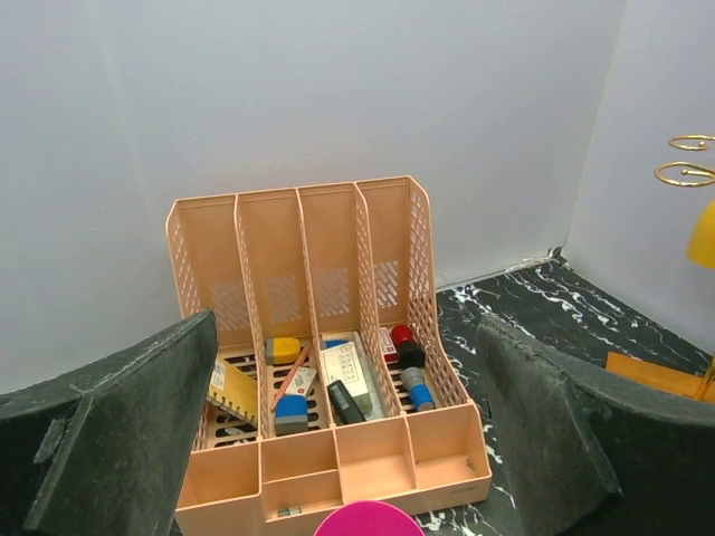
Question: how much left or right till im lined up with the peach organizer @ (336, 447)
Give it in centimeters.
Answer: From here, 1.2 cm to the left.

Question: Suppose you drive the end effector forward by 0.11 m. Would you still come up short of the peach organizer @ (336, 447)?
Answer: No

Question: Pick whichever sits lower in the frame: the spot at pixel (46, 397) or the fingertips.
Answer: The spot at pixel (46, 397) is lower in the frame.

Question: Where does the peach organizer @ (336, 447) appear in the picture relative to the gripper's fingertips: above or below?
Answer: In the picture, the peach organizer @ (336, 447) is below the gripper's fingertips.

